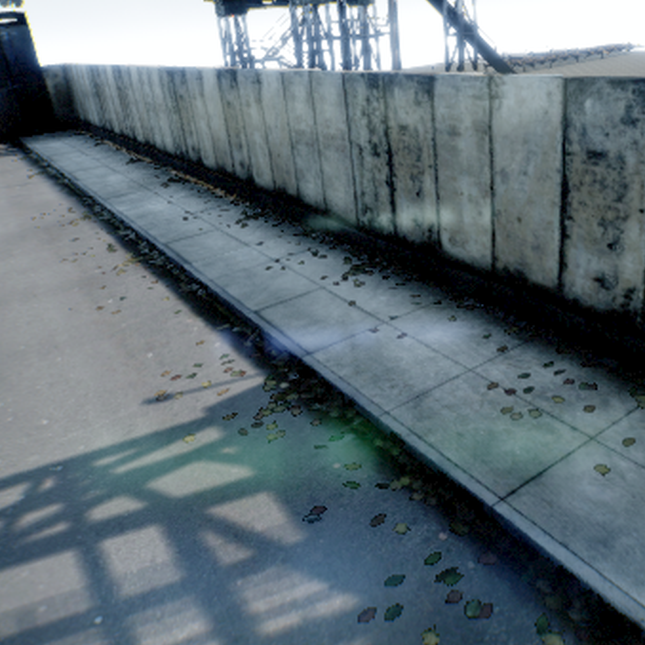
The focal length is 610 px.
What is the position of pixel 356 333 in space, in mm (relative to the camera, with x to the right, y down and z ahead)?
(545, 127, 9052)

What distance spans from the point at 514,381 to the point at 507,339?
3.43ft

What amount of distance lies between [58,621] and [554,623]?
4126 millimetres

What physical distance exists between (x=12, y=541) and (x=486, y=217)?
6.95m

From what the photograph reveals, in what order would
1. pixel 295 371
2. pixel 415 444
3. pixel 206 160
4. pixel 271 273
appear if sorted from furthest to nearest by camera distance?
pixel 206 160 → pixel 271 273 → pixel 295 371 → pixel 415 444

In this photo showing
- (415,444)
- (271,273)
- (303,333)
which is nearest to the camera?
(415,444)

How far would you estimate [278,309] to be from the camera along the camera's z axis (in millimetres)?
10158

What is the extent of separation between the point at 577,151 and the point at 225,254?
7836 millimetres

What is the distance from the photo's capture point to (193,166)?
763 inches

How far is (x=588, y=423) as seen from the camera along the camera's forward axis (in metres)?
6.55

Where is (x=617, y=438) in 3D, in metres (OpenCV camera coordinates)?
(3.12, 1.20, 6.27)

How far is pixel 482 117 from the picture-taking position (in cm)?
808

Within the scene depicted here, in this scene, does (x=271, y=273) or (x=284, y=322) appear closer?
(x=284, y=322)

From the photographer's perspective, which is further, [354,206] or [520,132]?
[354,206]

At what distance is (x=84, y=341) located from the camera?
1045 cm

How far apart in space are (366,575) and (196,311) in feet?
21.3

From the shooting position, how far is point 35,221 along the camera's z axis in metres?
17.8

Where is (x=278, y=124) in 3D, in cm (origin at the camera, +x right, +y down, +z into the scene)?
(-94, -449, 1345)

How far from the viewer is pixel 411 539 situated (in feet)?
19.0

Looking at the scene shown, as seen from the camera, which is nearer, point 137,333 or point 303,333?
point 303,333

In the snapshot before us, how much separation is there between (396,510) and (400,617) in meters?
1.15

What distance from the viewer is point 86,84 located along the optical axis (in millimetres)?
29153

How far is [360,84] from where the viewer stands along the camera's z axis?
33.7ft
